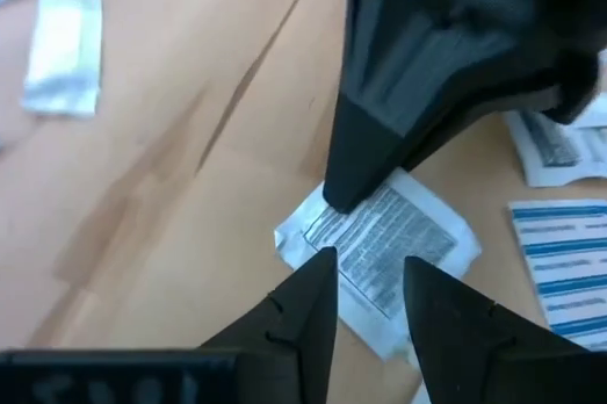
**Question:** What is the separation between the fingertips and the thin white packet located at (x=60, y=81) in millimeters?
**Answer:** 129 mm

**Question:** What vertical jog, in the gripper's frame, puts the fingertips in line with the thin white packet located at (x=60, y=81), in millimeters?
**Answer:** 51 mm up

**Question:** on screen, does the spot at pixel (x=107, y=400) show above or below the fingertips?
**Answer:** below

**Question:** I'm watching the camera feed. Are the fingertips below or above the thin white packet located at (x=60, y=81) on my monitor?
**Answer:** below

